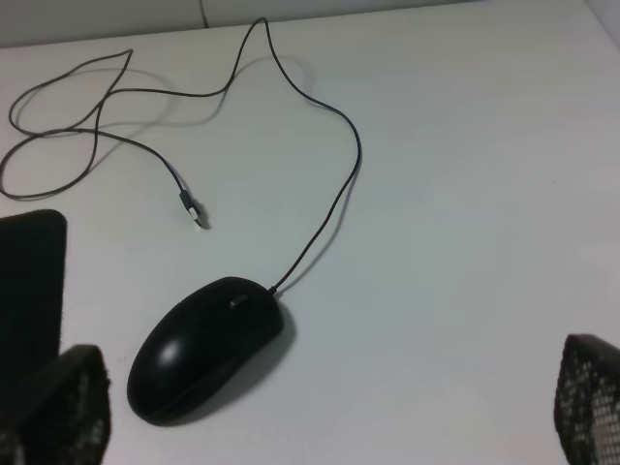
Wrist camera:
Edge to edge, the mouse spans 5.9 centimeters.
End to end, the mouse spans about 11.0 centimeters.
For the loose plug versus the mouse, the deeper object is the loose plug.
